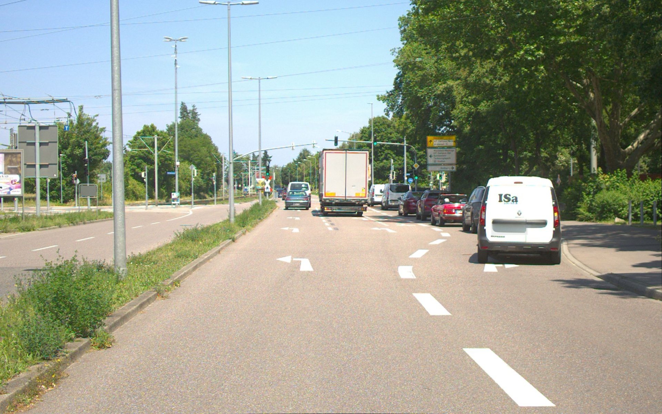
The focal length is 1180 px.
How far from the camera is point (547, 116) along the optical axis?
2303 inches

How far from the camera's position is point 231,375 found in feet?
31.9

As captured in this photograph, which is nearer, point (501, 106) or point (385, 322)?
point (385, 322)

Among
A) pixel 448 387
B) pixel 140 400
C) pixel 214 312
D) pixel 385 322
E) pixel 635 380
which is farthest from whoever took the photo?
pixel 214 312

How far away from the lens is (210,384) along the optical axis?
9.32m

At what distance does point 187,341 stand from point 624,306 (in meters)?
6.98

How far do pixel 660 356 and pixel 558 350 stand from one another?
971 mm

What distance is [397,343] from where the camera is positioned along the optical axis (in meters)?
11.9

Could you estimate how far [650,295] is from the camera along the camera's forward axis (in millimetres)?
17795

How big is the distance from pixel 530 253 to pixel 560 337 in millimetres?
11852

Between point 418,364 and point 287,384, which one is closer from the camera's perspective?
point 287,384

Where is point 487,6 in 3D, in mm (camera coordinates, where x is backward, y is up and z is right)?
(-50703, 8378, 6783)

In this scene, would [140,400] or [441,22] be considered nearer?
[140,400]

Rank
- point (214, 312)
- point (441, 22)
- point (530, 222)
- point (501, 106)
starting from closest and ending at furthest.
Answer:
1. point (214, 312)
2. point (530, 222)
3. point (441, 22)
4. point (501, 106)

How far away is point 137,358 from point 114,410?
2.52 metres

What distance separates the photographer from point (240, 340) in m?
12.0

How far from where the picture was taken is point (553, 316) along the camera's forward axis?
1478 cm

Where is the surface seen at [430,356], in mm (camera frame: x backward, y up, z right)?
(-10989, -1419, 950)

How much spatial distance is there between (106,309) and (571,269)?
13881 millimetres

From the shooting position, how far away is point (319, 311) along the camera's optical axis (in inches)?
590

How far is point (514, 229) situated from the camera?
78.2ft

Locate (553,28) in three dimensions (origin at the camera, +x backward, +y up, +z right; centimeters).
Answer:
(-5161, 758, 984)

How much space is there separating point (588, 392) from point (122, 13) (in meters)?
11.1
